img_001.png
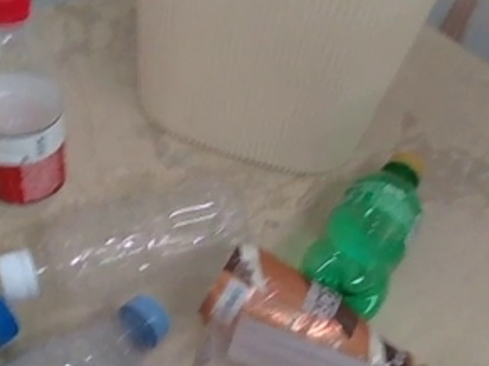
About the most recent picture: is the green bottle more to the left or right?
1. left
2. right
2

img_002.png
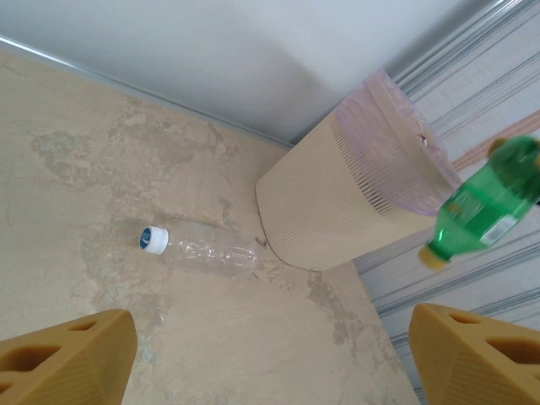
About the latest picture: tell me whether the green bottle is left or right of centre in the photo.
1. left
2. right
2

